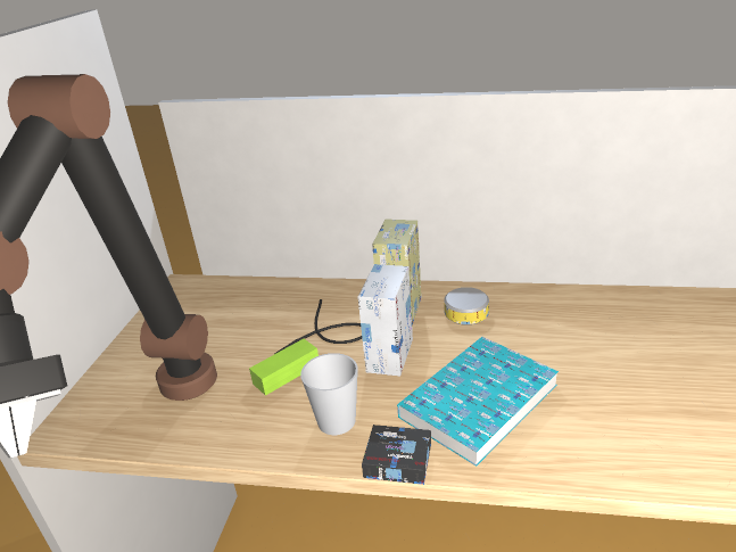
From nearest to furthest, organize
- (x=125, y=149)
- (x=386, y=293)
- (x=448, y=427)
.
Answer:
(x=448, y=427) < (x=386, y=293) < (x=125, y=149)

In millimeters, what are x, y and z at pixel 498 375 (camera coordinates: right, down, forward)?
(209, 158, 972)

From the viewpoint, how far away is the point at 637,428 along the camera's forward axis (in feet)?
2.913

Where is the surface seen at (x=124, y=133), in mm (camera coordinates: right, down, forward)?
(-476, -279, 1216)

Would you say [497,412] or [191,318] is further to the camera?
[191,318]

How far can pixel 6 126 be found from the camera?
3.038 feet

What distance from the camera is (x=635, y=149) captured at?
1232 millimetres

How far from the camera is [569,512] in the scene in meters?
1.652

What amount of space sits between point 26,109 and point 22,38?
0.327m

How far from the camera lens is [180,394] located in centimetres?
101.8

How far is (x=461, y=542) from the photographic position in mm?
1607

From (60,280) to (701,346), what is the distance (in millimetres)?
1093

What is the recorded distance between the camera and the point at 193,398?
40.59 inches

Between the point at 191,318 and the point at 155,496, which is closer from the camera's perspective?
the point at 191,318

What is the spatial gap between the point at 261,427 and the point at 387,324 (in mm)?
253

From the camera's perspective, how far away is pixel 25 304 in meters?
0.973

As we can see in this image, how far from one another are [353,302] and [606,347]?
0.488 metres
